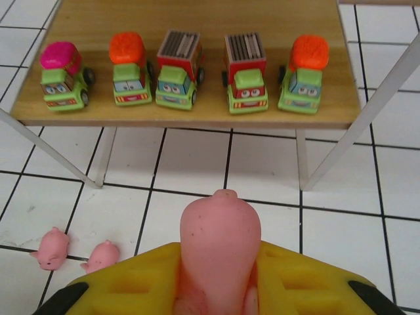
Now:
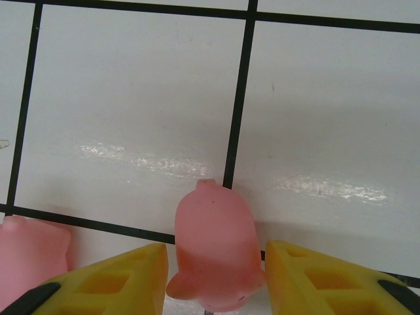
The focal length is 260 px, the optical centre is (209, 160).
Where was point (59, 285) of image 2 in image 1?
on the gripper
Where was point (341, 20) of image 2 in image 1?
[251, 200]
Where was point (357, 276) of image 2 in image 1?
on the gripper
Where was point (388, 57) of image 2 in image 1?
[266, 212]
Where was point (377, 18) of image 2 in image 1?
[262, 200]
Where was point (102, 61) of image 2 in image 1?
[172, 211]
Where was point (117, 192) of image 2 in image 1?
hidden
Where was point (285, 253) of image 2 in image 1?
on the gripper
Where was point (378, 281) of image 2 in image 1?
on the gripper
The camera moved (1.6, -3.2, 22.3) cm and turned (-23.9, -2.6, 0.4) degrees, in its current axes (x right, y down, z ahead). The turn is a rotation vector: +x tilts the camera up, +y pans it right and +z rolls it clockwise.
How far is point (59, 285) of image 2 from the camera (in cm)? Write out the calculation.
Same point in image 1: it moves with the camera, so can't triangulate
Depth ~ 6.3 cm
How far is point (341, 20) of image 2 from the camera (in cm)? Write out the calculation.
Same point in image 1: (251, 200)
Lens distortion: small
With the camera's turn undone = (251, 200) rotated by (23.9, 2.6, -0.4) degrees = (264, 89)
Shift in x = 264 - 341 = -77 px
Pixels from centre = 264 - 209 = 55 px
Depth = (focal length * move right - pixels from centre * move ahead) / shift = (260 * 1.6 - 55 * 22.3) / (-77) = (416 - 1226.5) / (-77) = -810.5 / (-77) = 10.5 cm
